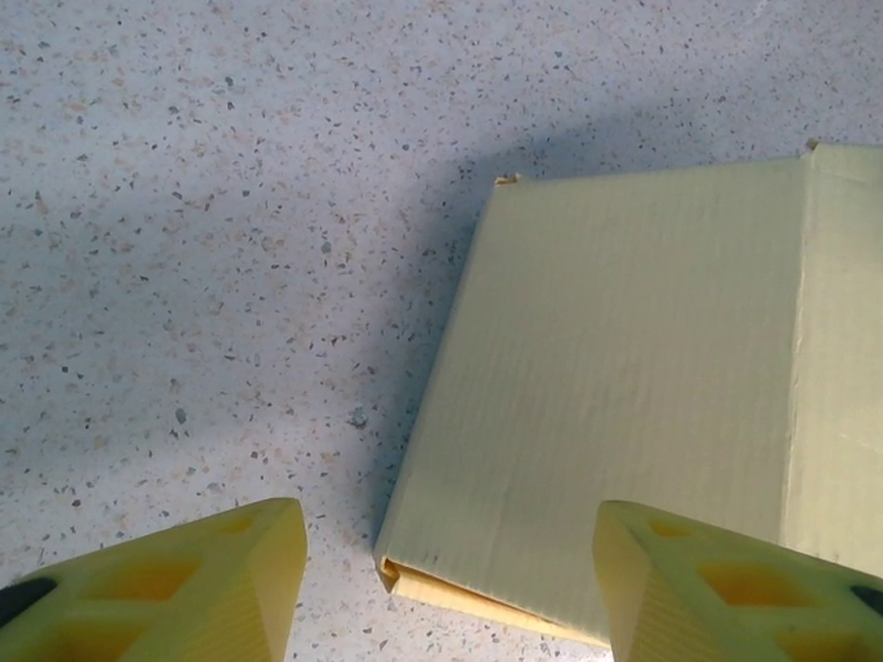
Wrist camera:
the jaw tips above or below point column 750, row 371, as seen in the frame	Below.
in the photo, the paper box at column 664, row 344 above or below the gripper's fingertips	Above.
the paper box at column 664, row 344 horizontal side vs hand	Right.
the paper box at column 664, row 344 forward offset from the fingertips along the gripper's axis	6.4 centimetres.
